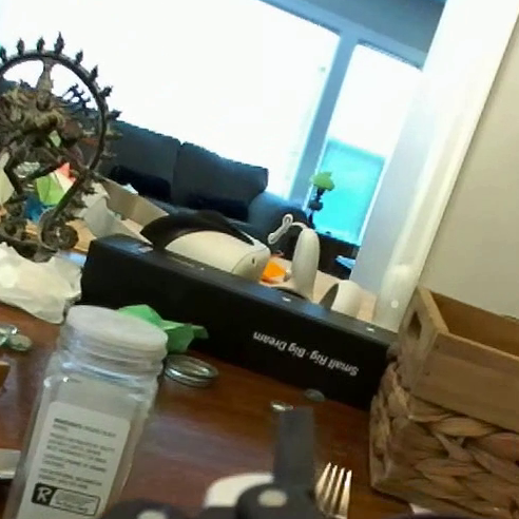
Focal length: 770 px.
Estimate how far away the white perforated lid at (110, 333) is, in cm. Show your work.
True span ≈ 3.8 cm
Edge pixels: (66, 322), (166, 347)
Span in the image = √((166 - 66)² + (347 - 322)²) = 103 px
Distance = focal length × true span / span in the image = 770 × 3.8 / 103 = 28.4 cm
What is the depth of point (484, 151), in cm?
243.8
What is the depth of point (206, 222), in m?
0.820
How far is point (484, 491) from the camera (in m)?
0.516
